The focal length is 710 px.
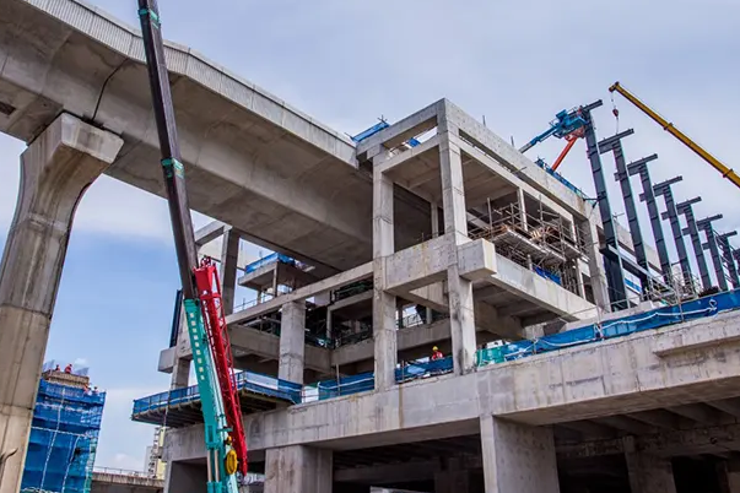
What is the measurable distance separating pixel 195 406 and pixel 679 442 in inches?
738

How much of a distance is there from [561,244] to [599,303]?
347cm

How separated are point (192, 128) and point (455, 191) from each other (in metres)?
9.96

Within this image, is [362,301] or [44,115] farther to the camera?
[362,301]

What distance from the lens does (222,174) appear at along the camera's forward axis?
25.2 m

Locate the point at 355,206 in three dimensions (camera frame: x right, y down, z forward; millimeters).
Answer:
(-693, -1814, 31406)

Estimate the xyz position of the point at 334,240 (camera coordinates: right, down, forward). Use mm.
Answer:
(-1609, -287, 31223)

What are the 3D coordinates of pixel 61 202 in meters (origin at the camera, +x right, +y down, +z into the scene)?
(-9.83, -1.41, 22.06)

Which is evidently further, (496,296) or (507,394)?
(496,296)

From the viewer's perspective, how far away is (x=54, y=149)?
21094 millimetres

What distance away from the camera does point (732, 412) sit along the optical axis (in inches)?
954

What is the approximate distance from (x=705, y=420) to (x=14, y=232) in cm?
2418

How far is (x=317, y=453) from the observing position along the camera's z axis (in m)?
28.0

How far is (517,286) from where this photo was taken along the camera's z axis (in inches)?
1035

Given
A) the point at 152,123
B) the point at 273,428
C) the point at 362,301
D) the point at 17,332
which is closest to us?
the point at 17,332

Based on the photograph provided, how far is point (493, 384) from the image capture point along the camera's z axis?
2274 centimetres

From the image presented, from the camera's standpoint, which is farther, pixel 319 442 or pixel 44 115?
pixel 319 442

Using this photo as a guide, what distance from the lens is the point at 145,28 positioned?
70.1 feet

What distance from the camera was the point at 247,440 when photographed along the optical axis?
29489mm

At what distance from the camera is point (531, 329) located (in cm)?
3390

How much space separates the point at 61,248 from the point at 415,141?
52.8ft

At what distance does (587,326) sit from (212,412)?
11262mm

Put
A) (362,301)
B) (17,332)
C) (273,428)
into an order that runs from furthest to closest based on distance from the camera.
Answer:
1. (362,301)
2. (273,428)
3. (17,332)
